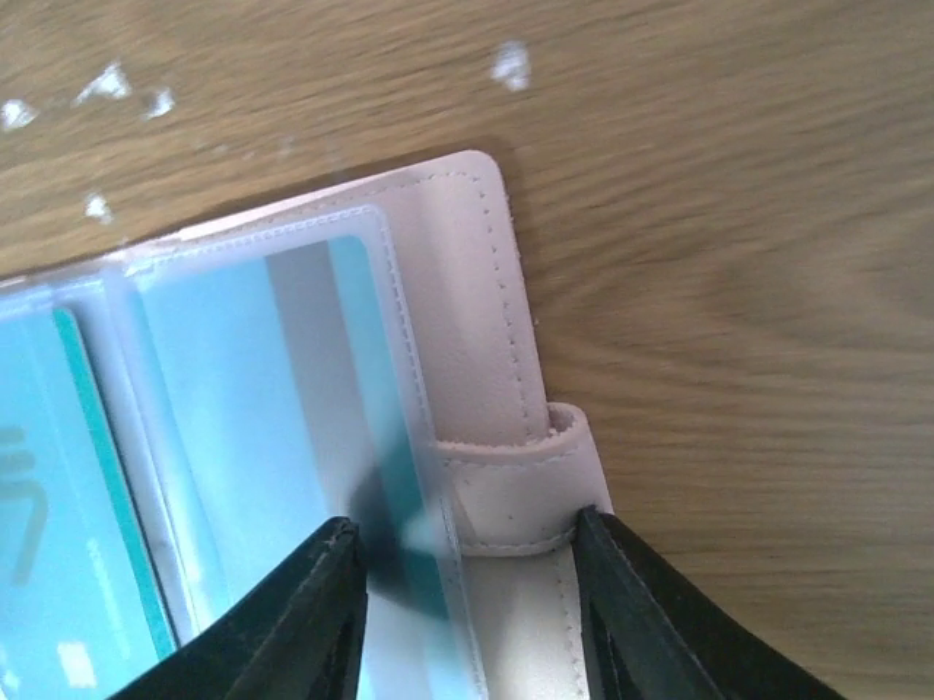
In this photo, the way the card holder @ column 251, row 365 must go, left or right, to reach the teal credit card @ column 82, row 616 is left.
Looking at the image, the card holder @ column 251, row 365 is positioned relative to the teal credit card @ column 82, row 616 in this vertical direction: up.
